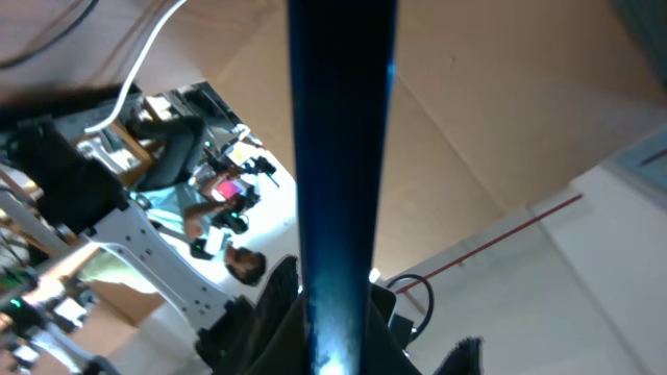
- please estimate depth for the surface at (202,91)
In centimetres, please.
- 247.0 cm
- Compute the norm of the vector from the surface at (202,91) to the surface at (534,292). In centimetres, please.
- 303.8 cm
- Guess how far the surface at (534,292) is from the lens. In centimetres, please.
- 274.0 cm
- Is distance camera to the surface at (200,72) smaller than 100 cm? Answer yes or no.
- yes
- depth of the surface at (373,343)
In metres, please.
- 0.064 m
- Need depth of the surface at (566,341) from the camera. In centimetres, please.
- 237.8 cm
